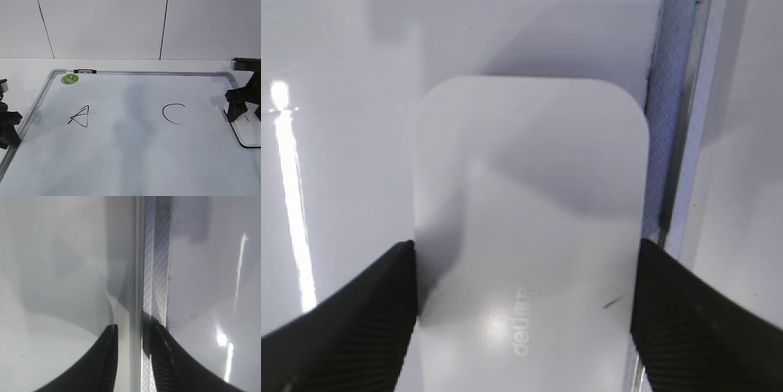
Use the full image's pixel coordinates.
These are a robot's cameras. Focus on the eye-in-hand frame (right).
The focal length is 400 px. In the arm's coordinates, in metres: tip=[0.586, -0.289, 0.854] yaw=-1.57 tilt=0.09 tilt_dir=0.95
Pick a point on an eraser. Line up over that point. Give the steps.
Eraser: pixel (530, 205)
Where the gripper would land: (520, 264)
Offset right in the picture ≈ 0.003 m
Offset up in the picture ≈ 0.024 m
Picture right, in the arm's axes = (cos(yaw), sin(yaw)) = (cos(-1.57), sin(-1.57)) = (0.001, -1.000)
Picture up, in the arm's axes = (-sin(yaw), cos(yaw)) = (1.000, 0.001)
Move = offset right × picture right + offset up × picture up = 0.003 × (0.001, -1.000) + 0.024 × (1.000, 0.001) = (0.024, -0.003) m
Goal = tip + move = (0.586, -0.289) + (0.024, -0.003) = (0.610, -0.292) m
Distance to move = √(0.024² + (-0.003)²) = 0.024 m
Lined up before the move (within 0.02 m)? 0.024 ≥ 0.02, so no
